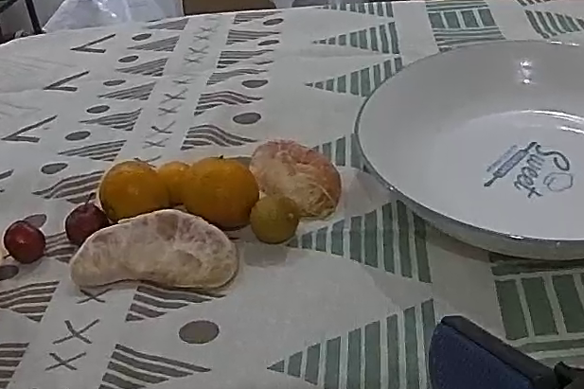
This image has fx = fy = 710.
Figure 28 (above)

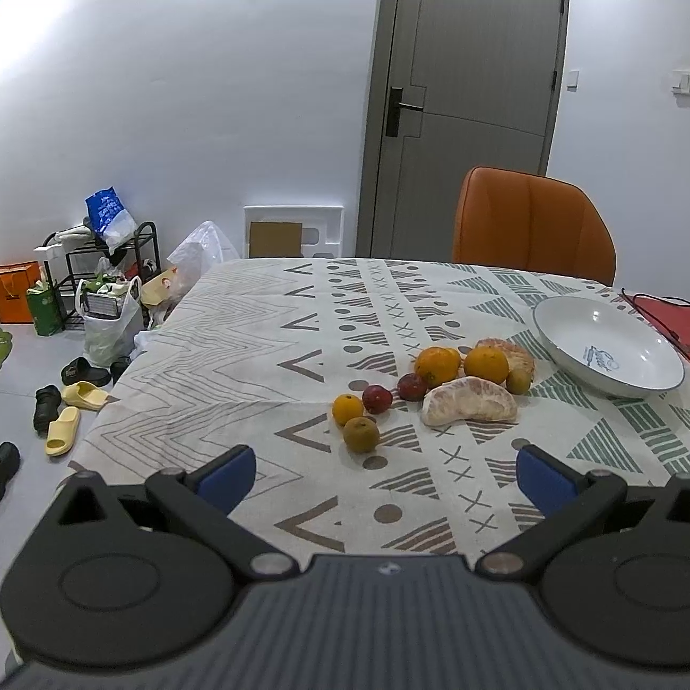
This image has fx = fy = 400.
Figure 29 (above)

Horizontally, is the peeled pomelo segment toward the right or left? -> Right
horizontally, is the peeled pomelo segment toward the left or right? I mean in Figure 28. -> Left
